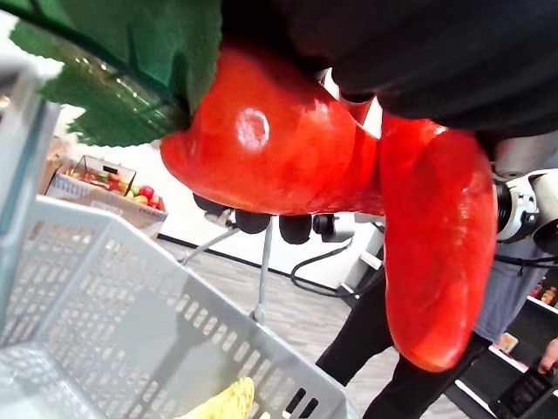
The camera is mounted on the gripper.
### Find the depth of the surface at [430, 301]. Measure in inches. No need to be exact. Number only.
3

### Find any basket wall and give the pixel.
[131, 288]

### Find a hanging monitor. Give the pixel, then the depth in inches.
No hanging monitor in view.

